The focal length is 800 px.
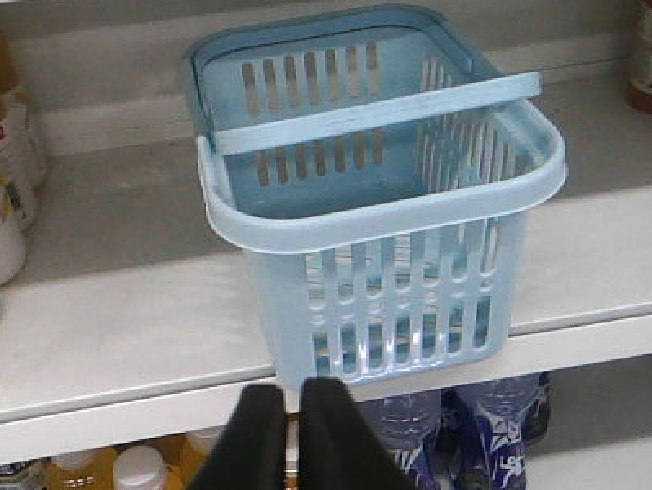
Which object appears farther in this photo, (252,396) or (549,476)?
(549,476)

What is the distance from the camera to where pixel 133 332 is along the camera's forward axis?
574 millimetres

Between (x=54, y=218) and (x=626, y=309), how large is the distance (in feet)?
1.53

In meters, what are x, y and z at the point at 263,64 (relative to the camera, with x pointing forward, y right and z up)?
(0.629, -0.049, 0.141)

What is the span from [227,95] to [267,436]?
549 mm

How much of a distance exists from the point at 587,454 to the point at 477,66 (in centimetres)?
47.5

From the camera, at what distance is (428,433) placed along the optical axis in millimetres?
693

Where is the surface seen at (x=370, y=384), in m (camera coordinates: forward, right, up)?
(0.529, 0.028, -0.091)

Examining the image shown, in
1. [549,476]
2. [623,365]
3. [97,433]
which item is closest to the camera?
[97,433]

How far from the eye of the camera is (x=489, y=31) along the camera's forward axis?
803mm

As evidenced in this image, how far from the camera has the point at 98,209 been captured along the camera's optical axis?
0.70 m

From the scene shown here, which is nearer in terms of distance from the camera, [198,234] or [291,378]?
[291,378]

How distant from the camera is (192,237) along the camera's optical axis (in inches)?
26.14

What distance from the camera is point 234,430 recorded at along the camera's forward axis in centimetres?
9.7

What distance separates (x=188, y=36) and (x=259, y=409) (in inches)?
27.08

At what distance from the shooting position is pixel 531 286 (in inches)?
23.22

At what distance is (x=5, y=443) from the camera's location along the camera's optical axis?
0.52m

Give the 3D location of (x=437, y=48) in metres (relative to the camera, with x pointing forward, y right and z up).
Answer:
(0.588, 0.080, 0.143)

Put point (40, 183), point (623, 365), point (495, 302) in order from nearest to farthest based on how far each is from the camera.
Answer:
point (495, 302)
point (40, 183)
point (623, 365)

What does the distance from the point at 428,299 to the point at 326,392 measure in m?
0.36

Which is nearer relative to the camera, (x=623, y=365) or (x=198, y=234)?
(x=198, y=234)

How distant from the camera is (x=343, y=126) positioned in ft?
1.30

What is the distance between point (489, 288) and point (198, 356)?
8.01 inches
